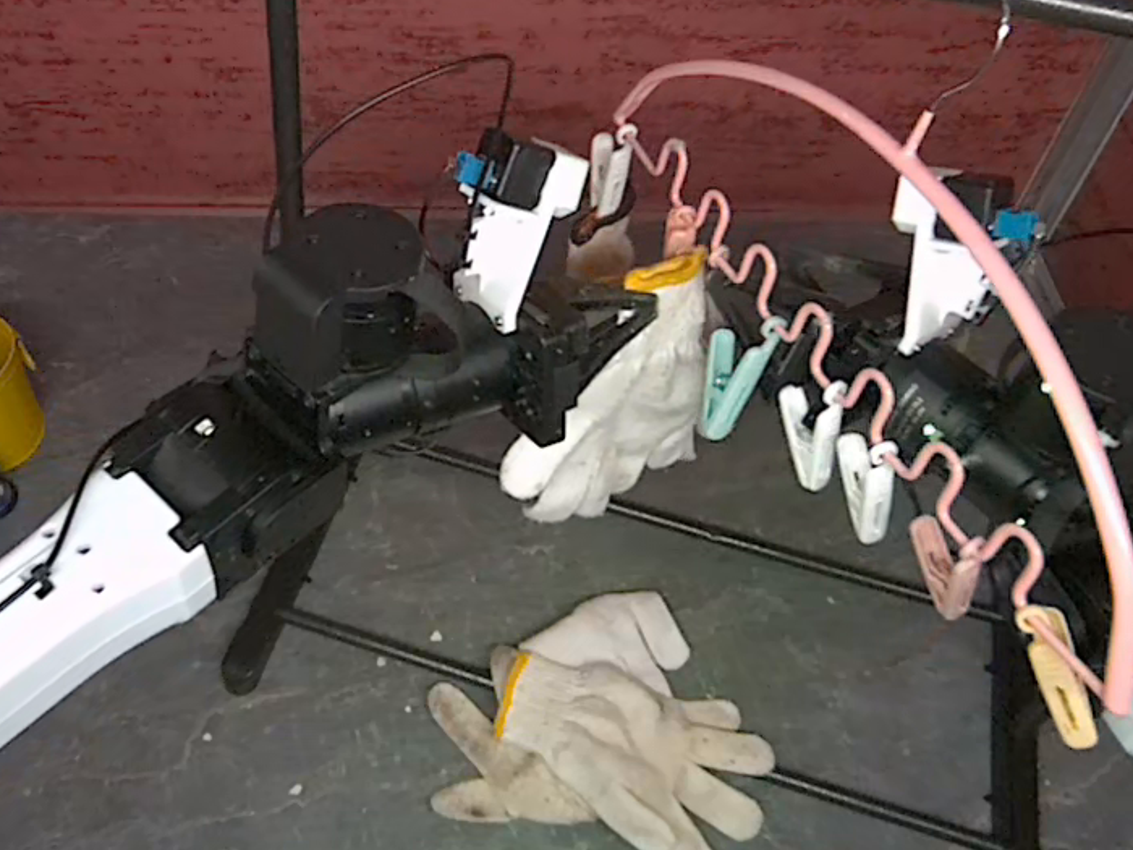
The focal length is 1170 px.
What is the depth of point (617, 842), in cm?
82.0
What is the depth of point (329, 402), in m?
0.507
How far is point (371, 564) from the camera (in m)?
0.982
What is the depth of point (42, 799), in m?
0.859
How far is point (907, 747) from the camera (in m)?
0.886
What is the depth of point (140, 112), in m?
1.163
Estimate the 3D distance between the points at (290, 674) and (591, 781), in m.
0.247
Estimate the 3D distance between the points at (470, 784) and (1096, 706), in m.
0.463
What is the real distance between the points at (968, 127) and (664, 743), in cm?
71.0
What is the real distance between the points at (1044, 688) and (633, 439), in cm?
28.8
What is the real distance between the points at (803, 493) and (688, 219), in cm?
16.4
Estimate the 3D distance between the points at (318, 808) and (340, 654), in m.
0.117
